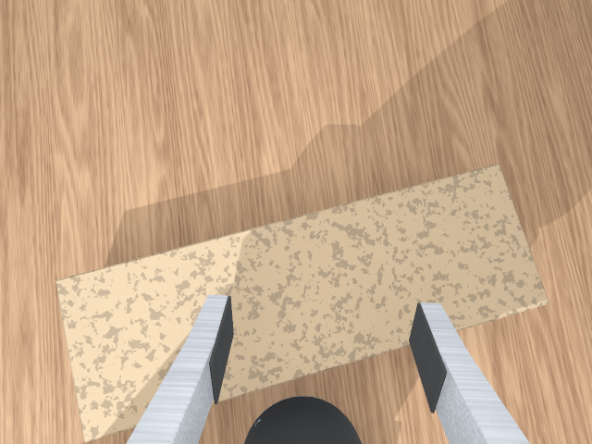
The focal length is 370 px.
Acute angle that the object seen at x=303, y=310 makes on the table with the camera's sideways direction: 15°
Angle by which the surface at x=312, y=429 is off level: 90°
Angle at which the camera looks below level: 81°
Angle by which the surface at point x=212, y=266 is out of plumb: 90°
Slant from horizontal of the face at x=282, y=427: 90°
